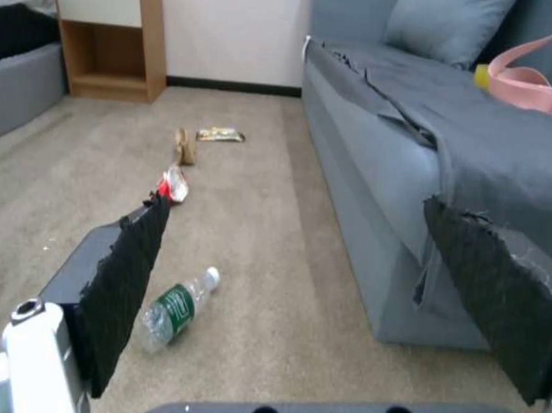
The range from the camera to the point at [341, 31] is one hundred sixty centimetres.
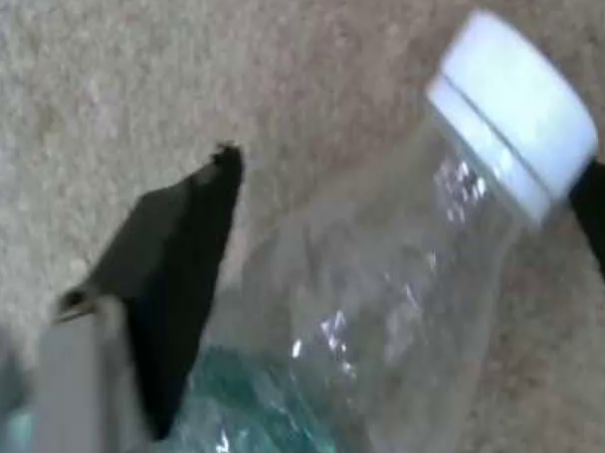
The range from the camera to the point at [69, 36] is thirteen centimetres.
